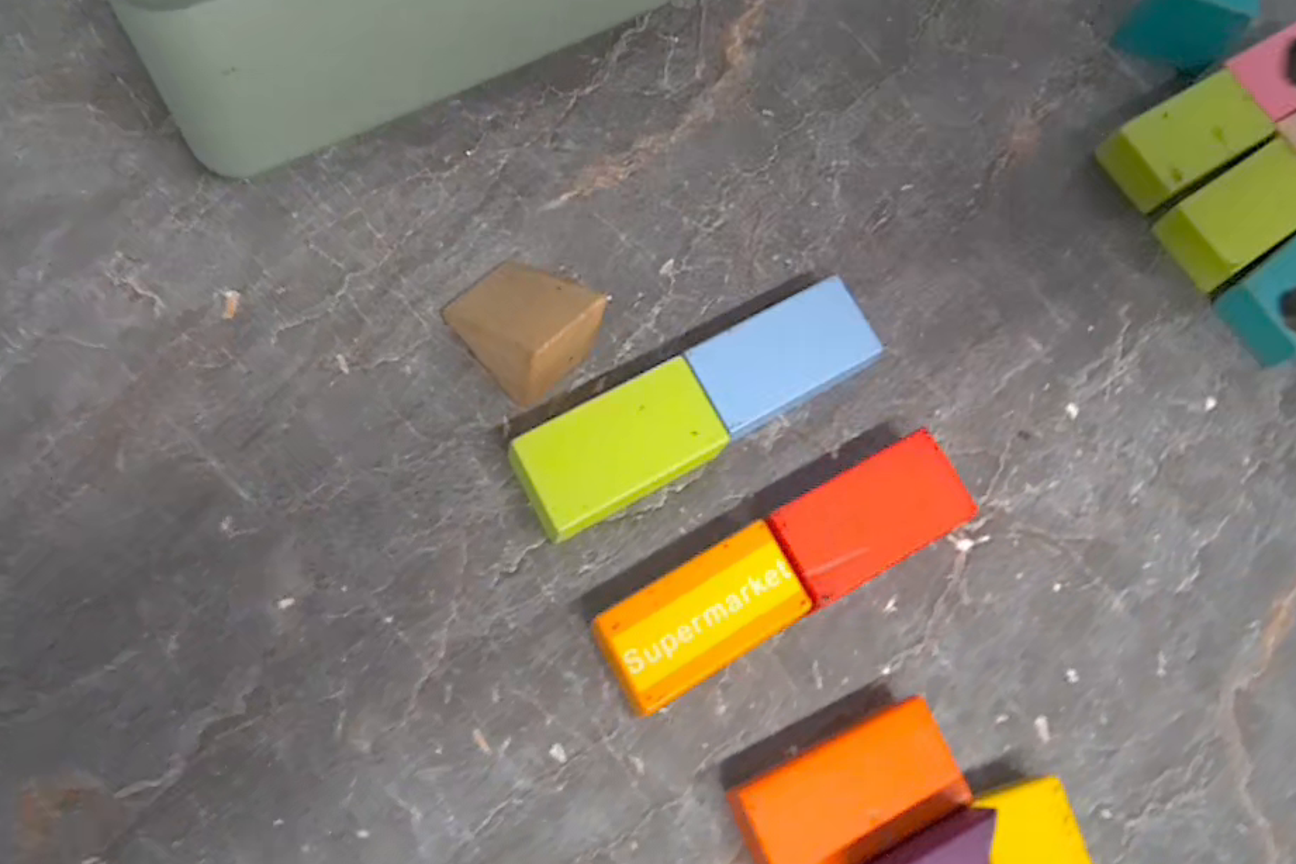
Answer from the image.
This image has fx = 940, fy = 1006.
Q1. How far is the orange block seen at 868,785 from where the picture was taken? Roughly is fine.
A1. 26 cm

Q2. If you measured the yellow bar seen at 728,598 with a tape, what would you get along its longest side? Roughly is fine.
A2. 6 cm

